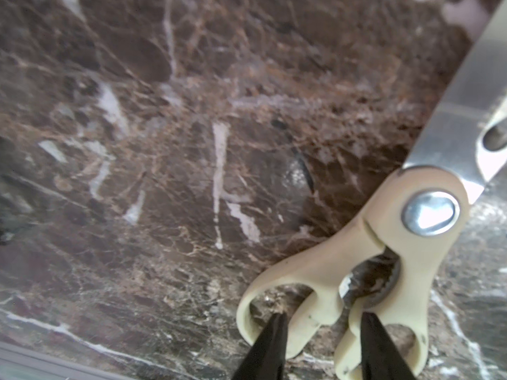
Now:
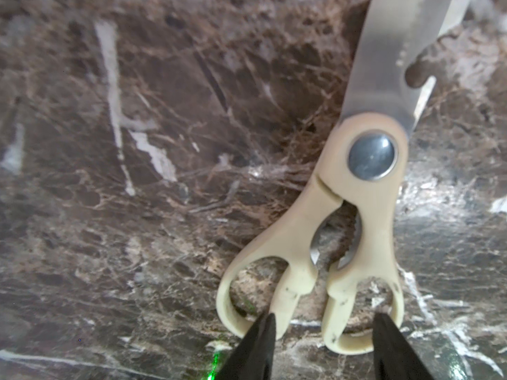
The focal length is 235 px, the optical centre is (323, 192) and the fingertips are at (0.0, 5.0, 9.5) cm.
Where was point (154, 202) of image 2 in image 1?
[237, 255]
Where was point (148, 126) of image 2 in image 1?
[242, 199]
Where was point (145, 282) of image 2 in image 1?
[218, 314]
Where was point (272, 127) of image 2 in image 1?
[353, 209]
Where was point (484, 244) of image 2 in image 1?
out of view
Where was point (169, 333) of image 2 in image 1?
[231, 355]
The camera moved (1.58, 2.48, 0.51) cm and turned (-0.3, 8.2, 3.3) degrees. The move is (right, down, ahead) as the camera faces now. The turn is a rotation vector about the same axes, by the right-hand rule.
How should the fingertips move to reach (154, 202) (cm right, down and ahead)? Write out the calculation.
Same point in image 1: (237, 255)
Lens distortion: small
Corrected for the turn = (237, 255) rotated by (0.3, -8.2, -3.3) degrees = (201, 264)
Disparity in y = 264 - 202 = 62 px
Pixels from centre = 264 - 192 = 72 px
Depth = (focal length · move down - pixels from centre · move ahead) / disparity = (235 · 2.48 - 72 · 0.51) / 62 = (582.8 - 36.72) / 62 = 546.08 / 62 = 8.8 cm
Right of the camera = (x - centre x) · depth / focal length = (154 - 323) · 8.8 / 235 = -6.3 cm
Down from the camera = (y - centre y) · depth / focal length = (202 - 192) · 8.8 / 235 = 0.4 cm
From the fingertips = (right, down, depth) - fingertips = (-6.3, 0.4, 8.8) - (0.0, 5.0, 9.5) = (-6.3, -4.6, -0.7) cm
If I closed now, would that point be between the fingertips? no
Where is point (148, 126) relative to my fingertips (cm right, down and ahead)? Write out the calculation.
Same point in image 1: (242, 199)
Lens distortion: small
Corrected for the turn = (242, 199) rotated by (0.3, -8.2, -3.3) degrees = (203, 204)
Disparity in y = 204 - 126 = 78 px
Pixels from centre = 204 - 192 = 12 px
Depth = (focal length · move down - pixels from centre · move ahead) / disparity = (235 · 2.48 - 12 · 0.51) / 78 = (582.8 - 6.12) / 78 = 576.68 / 78 = 7.4 cm
Right of the camera ≈ -5.5 cm
Down from the camera ≈ -1.9 cm
From the fingertips = (right, down, depth) - fingertips = (-5.5, -1.9, 7.4) - (0.0, 5.0, 9.5) = (-5.5, -6.9, -2.1) cm
If I closed now, would that point be between the fingertips? no
